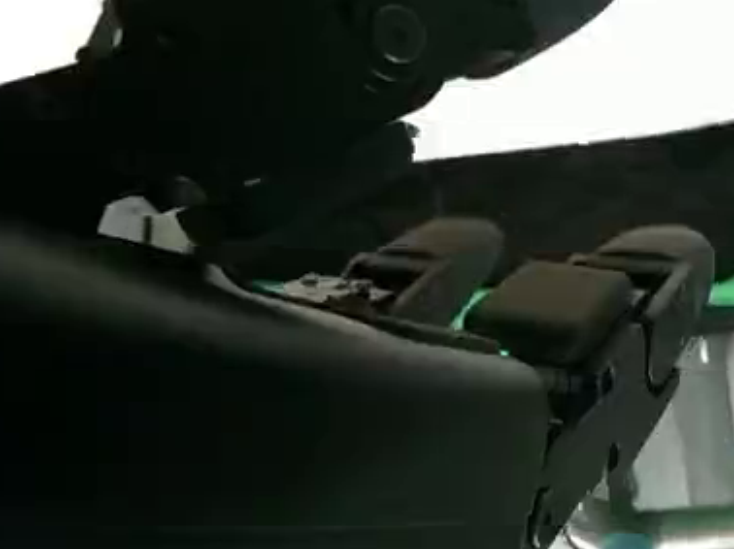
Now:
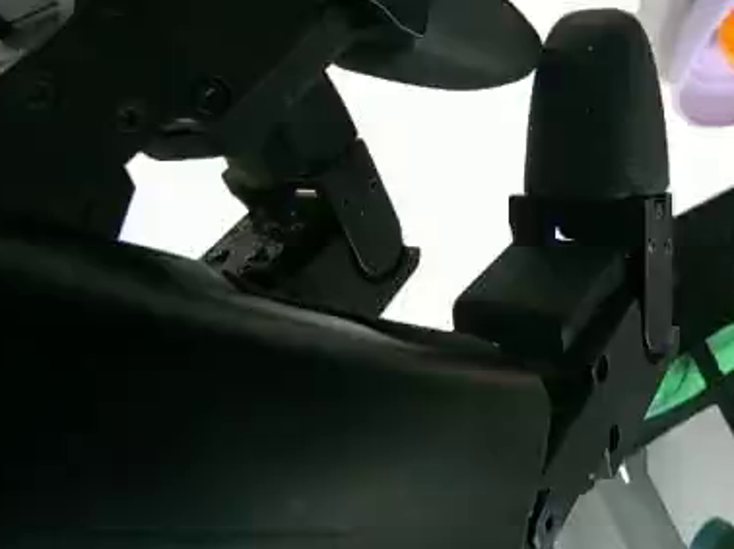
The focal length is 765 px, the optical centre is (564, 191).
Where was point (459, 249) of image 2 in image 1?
[642, 33]
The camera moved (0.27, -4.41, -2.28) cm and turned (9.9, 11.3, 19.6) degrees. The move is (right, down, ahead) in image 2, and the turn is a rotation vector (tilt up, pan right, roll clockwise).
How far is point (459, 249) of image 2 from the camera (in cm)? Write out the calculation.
Match in image 1: (642, 33)
Lens distortion: small
Corrected for the turn = (642, 33) rotated by (-9.9, -11.3, -19.6) degrees = (459, 174)
Parallax in y = 174 - 249 = -75 px
Pixels from centre = 174 - 191 = -17 px
Depth = (focal length * move down - pixels from centre * move ahead) / parallax = (765 * (-4.41) - (-17) * (-2.28)) / (-75) = (-3373.65 - 38.76) / (-75) = -3412.41 / (-75) = 45.5 cm
